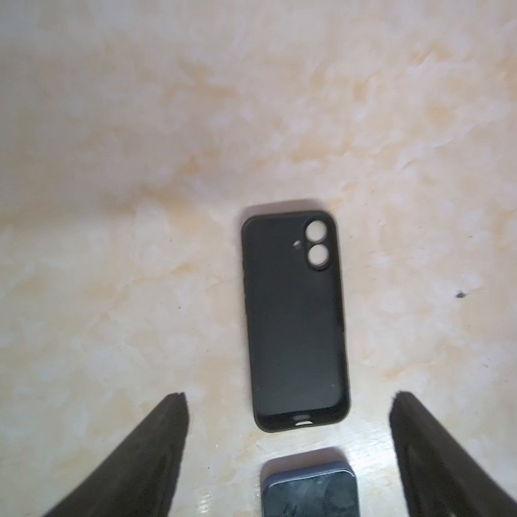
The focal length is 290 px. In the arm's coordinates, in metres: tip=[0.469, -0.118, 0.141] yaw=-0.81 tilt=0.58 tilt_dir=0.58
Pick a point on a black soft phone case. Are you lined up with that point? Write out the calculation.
Black soft phone case: at (294, 322)
Going straight down, the gripper lands at: (263, 336)
Offset right in the picture ≈ 0.023 m
Offset up in the picture ≈ 0.010 m
Picture right, in the arm's axes = (cos(yaw), sin(yaw)) = (cos(-0.81), sin(-0.81)) = (0.689, -0.724)
Picture up, in the arm's axes = (-sin(yaw), cos(yaw)) = (0.724, 0.689)
Move = offset right × picture right + offset up × picture up = 0.023 × (0.689, -0.724) + 0.010 × (0.724, 0.689) = (0.023, -0.010) m
Target = tip + move = (0.469, -0.118) + (0.023, -0.010) = (0.492, -0.128) m
Distance to move = √(0.023² + (-0.010)²) = 0.025 m
Lined up (within 0.02 m)? 0.025 ≥ 0.02, so no
